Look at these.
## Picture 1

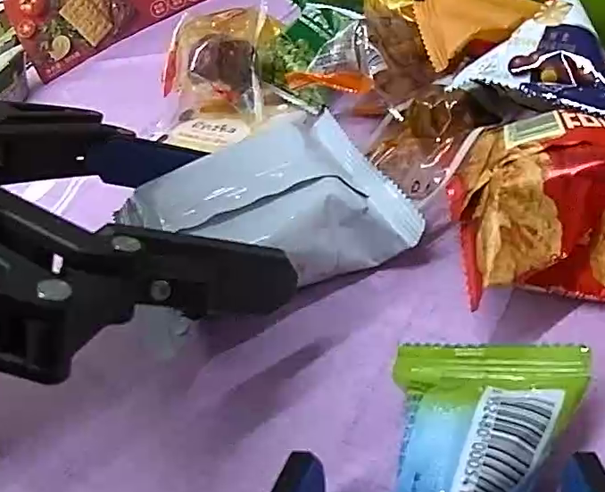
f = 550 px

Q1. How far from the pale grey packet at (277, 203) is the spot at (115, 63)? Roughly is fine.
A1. about 385mm

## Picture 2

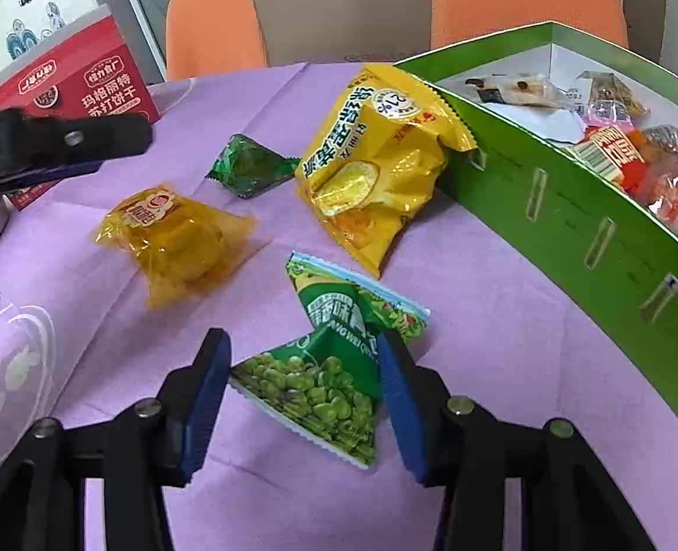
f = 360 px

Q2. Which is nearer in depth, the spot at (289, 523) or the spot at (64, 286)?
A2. the spot at (289, 523)

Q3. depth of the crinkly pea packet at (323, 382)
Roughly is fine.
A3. about 117mm

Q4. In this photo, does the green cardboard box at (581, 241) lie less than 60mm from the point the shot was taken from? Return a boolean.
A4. false

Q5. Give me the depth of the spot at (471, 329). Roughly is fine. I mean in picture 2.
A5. about 157mm

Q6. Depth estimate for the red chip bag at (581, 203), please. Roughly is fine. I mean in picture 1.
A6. about 128mm

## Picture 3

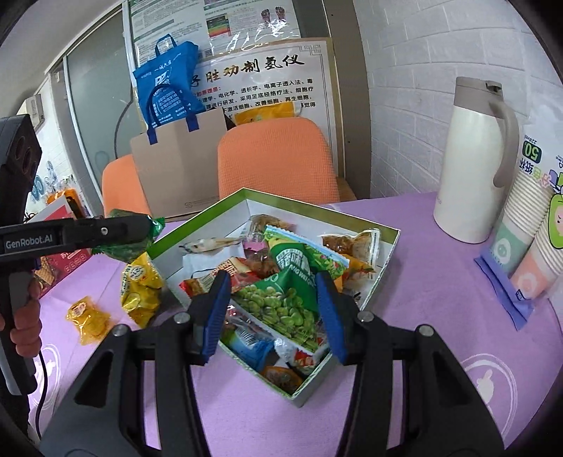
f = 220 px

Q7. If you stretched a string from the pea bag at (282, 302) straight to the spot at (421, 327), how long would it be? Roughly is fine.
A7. about 75mm

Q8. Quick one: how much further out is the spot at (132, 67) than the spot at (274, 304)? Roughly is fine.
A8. about 590mm

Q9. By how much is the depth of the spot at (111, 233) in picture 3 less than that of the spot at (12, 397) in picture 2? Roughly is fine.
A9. 47mm

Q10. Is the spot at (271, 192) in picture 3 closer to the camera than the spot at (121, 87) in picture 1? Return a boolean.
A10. false

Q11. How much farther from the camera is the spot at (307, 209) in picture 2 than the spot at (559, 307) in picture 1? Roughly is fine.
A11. 78mm

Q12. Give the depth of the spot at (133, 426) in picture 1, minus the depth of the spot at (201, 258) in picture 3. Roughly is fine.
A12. -122mm

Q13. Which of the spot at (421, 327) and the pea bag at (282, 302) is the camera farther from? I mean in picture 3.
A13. the pea bag at (282, 302)

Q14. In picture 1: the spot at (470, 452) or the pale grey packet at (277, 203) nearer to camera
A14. the spot at (470, 452)

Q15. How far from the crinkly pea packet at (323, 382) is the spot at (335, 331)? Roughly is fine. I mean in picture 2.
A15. about 18mm

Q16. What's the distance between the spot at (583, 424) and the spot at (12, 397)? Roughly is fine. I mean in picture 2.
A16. about 330mm

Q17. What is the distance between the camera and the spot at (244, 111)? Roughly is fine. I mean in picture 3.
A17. about 868mm

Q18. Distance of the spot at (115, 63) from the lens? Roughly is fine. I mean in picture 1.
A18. about 476mm

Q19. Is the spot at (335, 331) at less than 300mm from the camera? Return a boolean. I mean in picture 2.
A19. true

